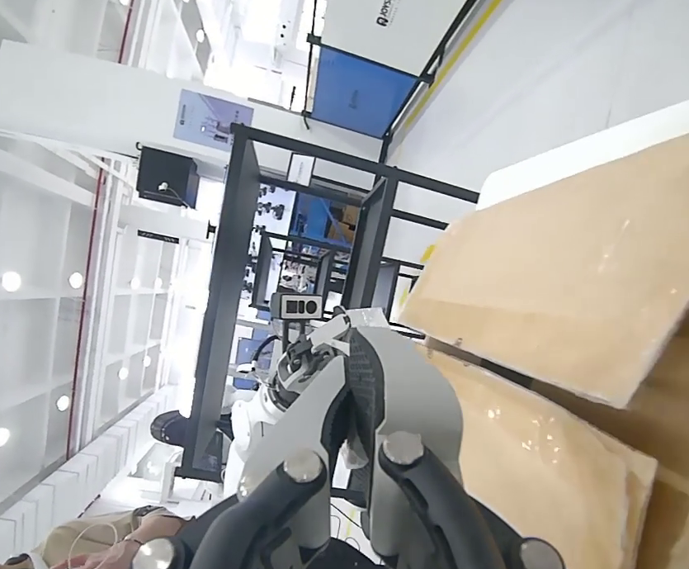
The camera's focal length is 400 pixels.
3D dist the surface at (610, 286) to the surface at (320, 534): 15.7 cm
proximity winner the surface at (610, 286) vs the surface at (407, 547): The surface at (407, 547)
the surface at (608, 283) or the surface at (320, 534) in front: The surface at (320, 534)
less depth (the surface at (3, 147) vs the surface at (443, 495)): The surface at (443, 495)
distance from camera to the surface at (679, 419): 13.6 cm
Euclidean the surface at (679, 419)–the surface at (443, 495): 12.6 cm
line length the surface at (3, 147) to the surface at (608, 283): 485.3 cm
